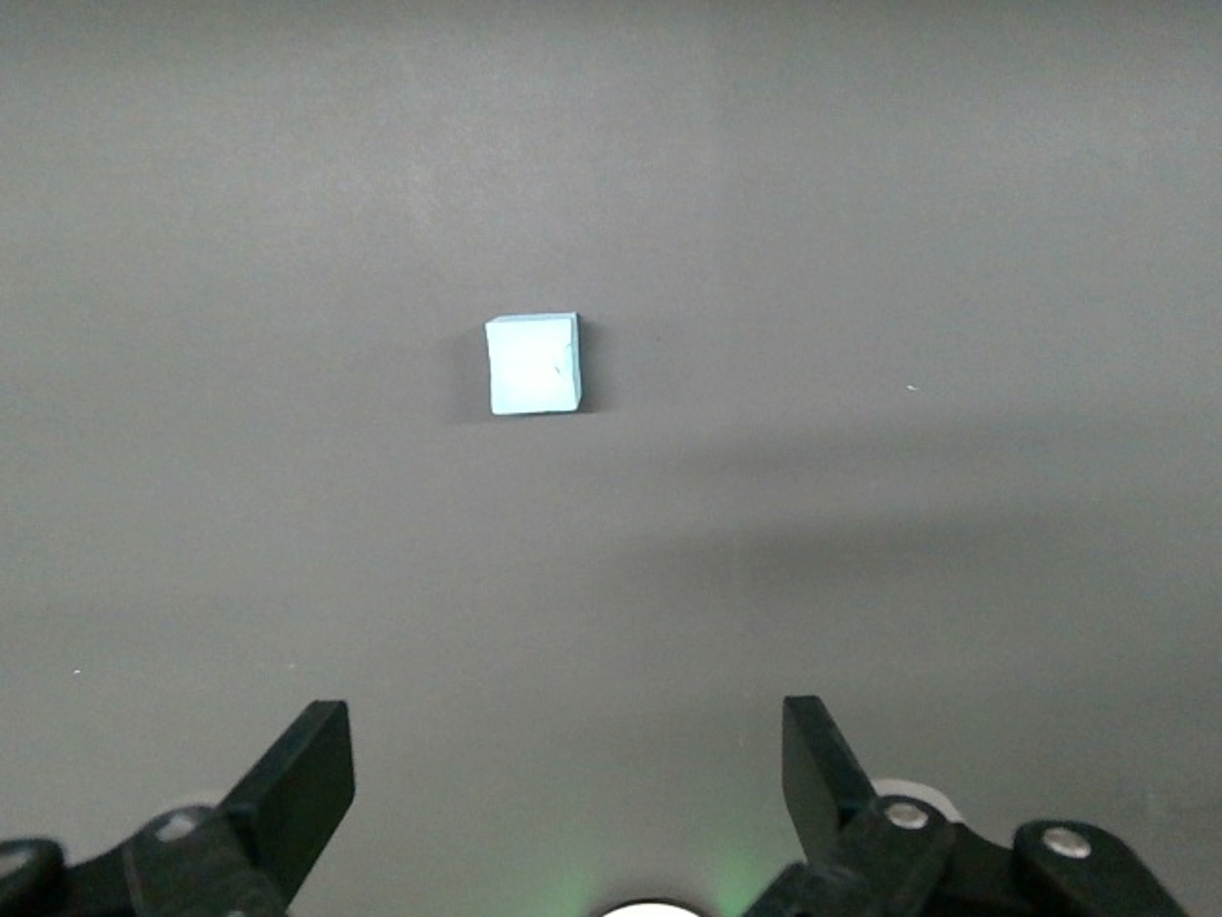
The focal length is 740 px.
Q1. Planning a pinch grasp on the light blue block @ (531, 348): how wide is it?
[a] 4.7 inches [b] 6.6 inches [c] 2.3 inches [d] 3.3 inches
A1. c

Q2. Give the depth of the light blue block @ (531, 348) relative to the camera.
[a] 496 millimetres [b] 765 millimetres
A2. a

